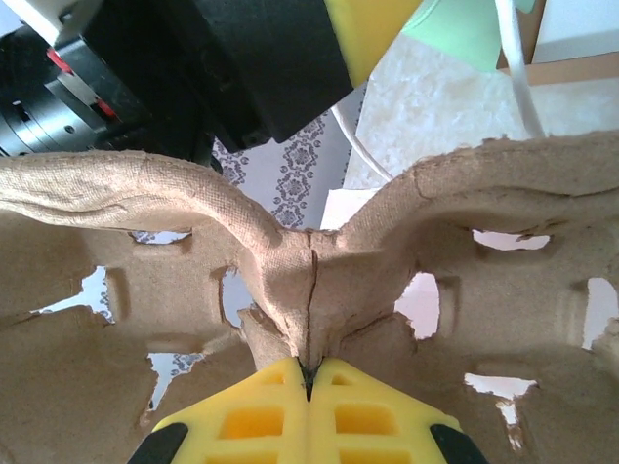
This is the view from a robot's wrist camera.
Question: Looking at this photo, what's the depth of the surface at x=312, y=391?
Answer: 7.4 cm.

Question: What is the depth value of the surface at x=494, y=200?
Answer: 7.8 cm.

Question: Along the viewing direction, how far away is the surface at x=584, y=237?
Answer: 9.3 cm.

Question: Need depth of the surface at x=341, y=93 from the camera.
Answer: 12.3 cm.

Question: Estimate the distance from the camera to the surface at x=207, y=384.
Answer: 12.1 cm.

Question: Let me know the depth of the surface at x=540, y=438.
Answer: 10.3 cm.

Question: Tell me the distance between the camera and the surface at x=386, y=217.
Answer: 7.8 cm.

